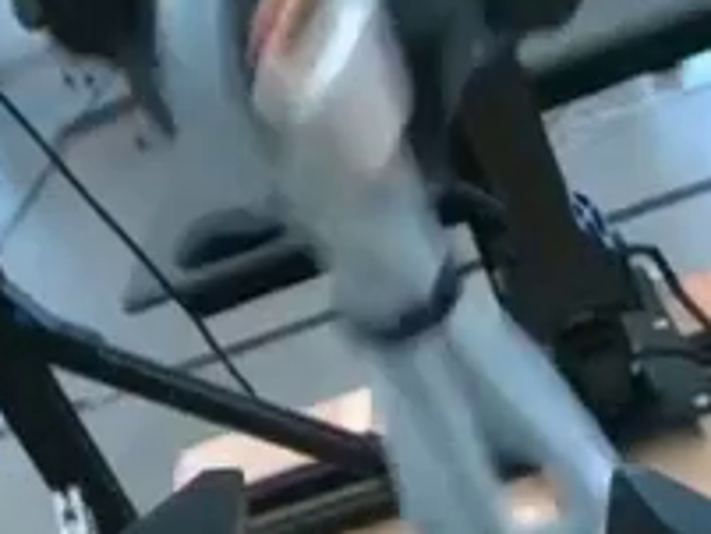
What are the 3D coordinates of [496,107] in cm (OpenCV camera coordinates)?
(7.8, -8.7, 64.0)

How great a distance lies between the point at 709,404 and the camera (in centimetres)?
76.8

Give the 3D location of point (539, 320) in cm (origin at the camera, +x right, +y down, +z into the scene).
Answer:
(11.7, 3.4, 73.3)

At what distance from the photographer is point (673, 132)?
10.419ft

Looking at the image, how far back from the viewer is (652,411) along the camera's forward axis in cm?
76.2

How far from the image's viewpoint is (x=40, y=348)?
0.740 m

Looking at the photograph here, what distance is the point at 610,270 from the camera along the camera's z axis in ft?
2.367

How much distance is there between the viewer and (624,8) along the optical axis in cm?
113.2

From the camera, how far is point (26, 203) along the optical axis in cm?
467.2

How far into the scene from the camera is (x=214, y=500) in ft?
0.313

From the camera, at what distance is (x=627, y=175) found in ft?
9.956

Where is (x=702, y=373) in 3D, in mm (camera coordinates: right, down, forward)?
(234, 72, 776)
